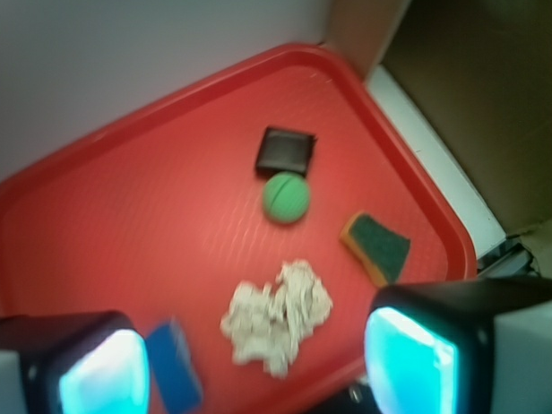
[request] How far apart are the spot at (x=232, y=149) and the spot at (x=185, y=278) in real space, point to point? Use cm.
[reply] 12.7
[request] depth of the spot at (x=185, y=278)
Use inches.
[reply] 10.0
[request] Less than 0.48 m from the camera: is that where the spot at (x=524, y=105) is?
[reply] yes
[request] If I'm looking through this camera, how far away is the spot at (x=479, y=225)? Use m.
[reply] 0.283
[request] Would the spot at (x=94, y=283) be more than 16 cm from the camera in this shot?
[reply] yes
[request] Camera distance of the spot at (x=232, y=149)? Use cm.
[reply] 28.3
